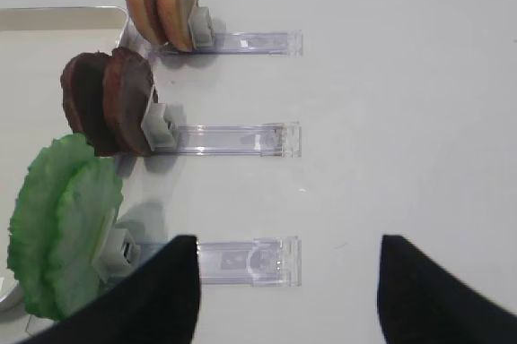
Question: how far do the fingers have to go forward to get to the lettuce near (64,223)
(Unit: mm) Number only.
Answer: 125

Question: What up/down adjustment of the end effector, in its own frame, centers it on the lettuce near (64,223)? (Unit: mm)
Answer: down by 54

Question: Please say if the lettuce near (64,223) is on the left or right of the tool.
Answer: left

